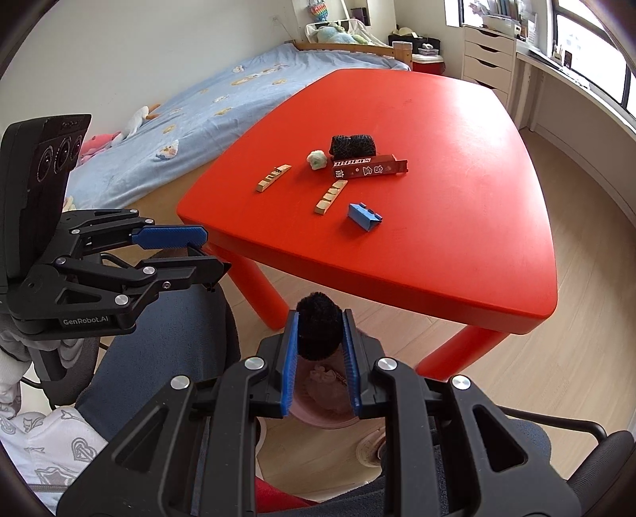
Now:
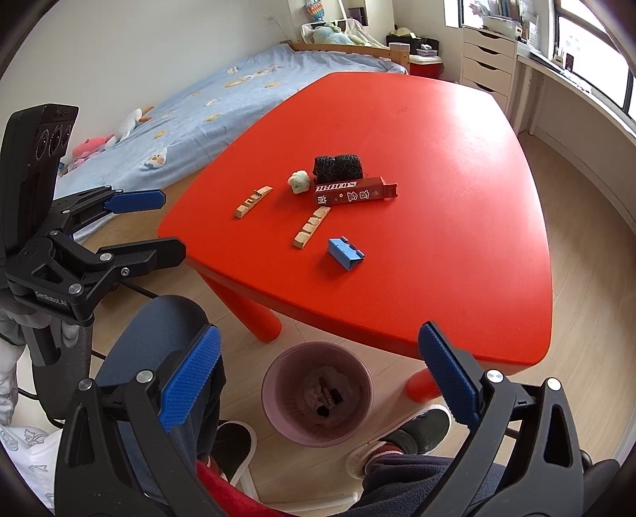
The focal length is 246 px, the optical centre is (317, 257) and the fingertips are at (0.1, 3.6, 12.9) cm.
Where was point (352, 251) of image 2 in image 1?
[371, 214]
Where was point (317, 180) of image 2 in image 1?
[334, 157]
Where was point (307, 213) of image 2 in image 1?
[326, 185]
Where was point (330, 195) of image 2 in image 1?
[346, 169]
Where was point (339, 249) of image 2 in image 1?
[359, 212]
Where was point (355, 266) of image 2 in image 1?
[374, 227]
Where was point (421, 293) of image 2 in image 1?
[437, 251]
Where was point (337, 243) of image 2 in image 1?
[357, 207]
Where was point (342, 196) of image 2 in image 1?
[358, 170]
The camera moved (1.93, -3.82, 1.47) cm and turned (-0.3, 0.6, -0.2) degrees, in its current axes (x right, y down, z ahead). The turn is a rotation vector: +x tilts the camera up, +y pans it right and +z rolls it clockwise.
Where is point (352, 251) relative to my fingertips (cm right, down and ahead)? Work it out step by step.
In image 1: (371, 214)
Lens distortion: small
Without the rotation = (371, 214) rotated by (0.3, -0.6, 0.2) degrees = (369, 213)
Disparity in y = 213 - 251 = -38 px
Pixels from centre = 213 - 257 = -44 px
Depth = (focal length × move down - pixels from centre × move ahead) / disparity = (246 × (-3.82) - (-44) × 1.47) / (-38) = (-939.72 - (-64.68)) / (-38) = -875.04 / (-38) = 23.0 cm
Right of the camera = (x - centre x) × depth / focal length = (352 - 317) × 23.0 / 246 = 3.3 cm
Down from the camera = (y - centre y) × depth / focal length = (251 - 257) × 23.0 / 246 = -0.6 cm
From the fingertips = (right, down, depth) - fingertips = (3.3, -0.6, 23.0) - (0.1, 3.6, 12.9) = (3.2, -4.2, 10.1) cm
Between the fingers? no
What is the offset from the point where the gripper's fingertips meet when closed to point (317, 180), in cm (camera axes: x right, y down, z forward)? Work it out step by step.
In image 1: (334, 157)
Lens distortion: too large to triangulate
Depth by eye ≈ 28.5 cm
Right of the camera ≈ 0.0 cm
Down from the camera ≈ -9.3 cm
From the fingertips = (right, down, depth) - fingertips = (0.0, -9.3, 28.5) - (0.1, 3.6, 12.9) = (-0.1, -12.9, 15.6) cm
Between the fingers? no
